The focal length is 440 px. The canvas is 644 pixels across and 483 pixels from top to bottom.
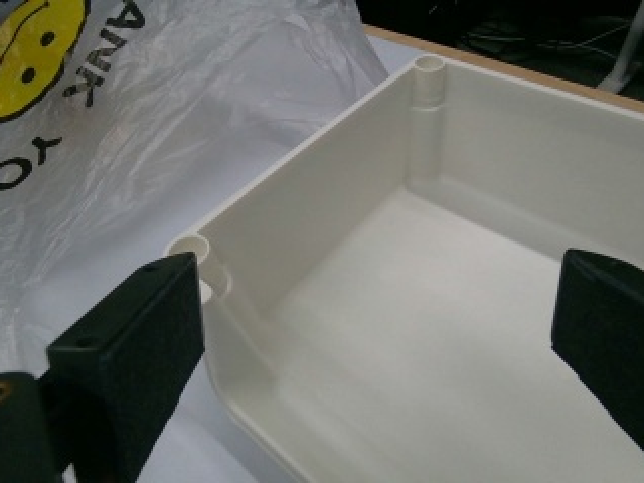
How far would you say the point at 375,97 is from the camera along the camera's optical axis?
235 mm

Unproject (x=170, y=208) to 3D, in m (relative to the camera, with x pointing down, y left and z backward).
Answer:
(-0.023, 0.106, -0.311)

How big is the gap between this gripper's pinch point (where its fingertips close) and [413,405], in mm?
121

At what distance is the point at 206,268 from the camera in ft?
0.573

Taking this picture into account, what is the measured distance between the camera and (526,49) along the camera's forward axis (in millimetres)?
1666

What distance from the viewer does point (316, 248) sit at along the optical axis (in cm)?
25.1

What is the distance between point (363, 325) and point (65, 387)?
18.4cm

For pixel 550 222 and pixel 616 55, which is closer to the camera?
pixel 550 222

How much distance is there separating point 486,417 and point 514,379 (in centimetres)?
2.5

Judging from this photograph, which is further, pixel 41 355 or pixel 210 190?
pixel 210 190

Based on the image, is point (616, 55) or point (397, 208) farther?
point (616, 55)

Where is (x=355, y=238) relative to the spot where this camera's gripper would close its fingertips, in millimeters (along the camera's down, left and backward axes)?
(-8, -8, -160)

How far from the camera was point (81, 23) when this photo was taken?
0.954ft

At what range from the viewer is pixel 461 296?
240 mm

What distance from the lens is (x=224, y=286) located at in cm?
18.8

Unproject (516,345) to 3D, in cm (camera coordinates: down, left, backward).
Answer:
(5.3, -9.9, -21.9)

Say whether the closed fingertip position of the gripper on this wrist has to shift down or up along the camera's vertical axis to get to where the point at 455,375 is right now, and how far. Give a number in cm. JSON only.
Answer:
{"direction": "down", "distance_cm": 5.9}

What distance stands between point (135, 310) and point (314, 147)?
0.515ft

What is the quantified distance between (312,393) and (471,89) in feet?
0.616

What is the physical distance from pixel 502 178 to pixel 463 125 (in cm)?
4.0

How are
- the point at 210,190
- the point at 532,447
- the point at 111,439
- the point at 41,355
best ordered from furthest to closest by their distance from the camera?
the point at 210,190 → the point at 41,355 → the point at 532,447 → the point at 111,439

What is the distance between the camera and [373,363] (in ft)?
0.723

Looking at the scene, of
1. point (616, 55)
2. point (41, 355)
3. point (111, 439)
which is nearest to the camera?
point (111, 439)

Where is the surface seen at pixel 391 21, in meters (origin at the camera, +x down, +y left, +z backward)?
(-0.793, -0.252, -1.559)

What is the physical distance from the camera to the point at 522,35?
67.16 inches

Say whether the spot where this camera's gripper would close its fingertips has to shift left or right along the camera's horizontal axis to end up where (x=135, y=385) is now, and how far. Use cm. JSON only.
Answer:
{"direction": "left", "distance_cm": 4.2}

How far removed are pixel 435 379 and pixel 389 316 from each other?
0.134 feet
